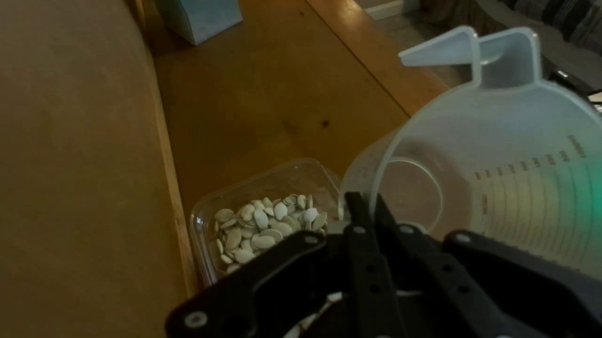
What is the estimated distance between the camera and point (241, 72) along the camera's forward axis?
0.569 meters

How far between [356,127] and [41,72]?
34.2 centimetres

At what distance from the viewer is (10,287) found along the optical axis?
0.403 ft

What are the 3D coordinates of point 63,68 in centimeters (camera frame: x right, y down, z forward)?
(-16.5, -7.1, 23.7)

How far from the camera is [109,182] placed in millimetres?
237

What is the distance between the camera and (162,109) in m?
0.529

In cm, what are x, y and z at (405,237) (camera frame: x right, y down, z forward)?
(3.6, 2.3, 12.1)

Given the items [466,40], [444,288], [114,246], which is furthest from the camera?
[114,246]

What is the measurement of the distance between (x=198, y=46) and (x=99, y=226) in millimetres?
512

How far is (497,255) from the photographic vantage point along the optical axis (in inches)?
4.31

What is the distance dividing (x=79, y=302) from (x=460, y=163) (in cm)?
22.1

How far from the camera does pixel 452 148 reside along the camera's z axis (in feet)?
0.708

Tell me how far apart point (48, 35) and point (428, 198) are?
10.99 inches

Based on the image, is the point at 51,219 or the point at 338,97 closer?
the point at 51,219

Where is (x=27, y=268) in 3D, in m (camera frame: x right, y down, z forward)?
(-0.107, 0.038, 0.134)

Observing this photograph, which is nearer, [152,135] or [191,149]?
[152,135]

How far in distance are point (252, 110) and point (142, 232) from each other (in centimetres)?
28.5

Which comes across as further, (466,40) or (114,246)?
(114,246)

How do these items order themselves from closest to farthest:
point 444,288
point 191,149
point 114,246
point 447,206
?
point 444,288, point 114,246, point 447,206, point 191,149

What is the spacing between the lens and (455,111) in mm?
193

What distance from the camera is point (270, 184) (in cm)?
42.0

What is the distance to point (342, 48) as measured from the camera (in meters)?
0.577

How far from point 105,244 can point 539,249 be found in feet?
0.822
